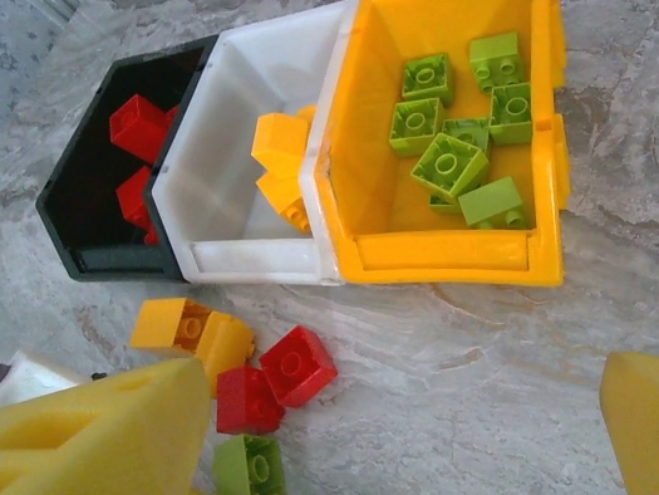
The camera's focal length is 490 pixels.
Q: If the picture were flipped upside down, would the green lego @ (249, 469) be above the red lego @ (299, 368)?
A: yes
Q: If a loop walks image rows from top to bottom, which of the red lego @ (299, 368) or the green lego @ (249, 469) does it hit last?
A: the green lego
